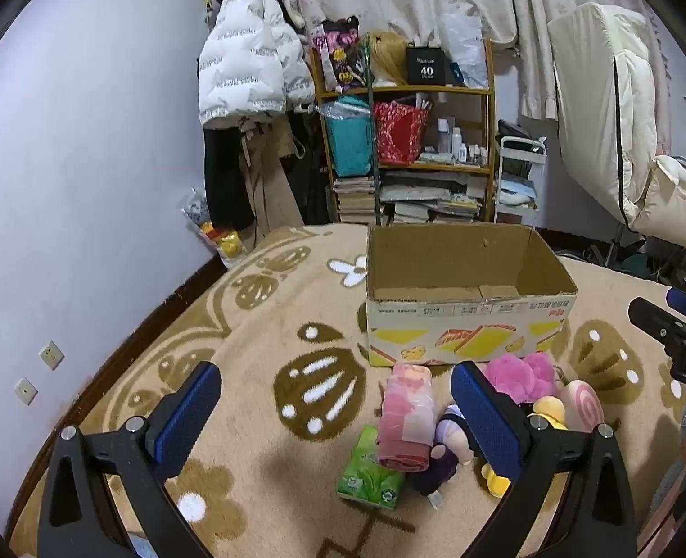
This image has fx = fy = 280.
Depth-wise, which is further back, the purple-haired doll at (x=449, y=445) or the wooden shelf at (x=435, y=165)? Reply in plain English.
It would be the wooden shelf.

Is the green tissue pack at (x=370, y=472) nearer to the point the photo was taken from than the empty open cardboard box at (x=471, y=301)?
Yes

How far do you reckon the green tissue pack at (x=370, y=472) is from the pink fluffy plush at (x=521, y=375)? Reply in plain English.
Close to 16.8 centimeters.

